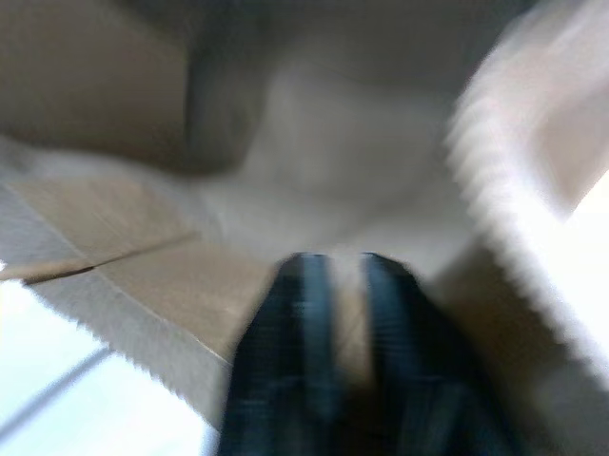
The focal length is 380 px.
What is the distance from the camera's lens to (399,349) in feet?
0.217

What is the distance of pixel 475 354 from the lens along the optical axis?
0.212ft

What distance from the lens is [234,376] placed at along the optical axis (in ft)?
0.203

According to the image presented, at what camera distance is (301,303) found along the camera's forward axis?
7.5 cm
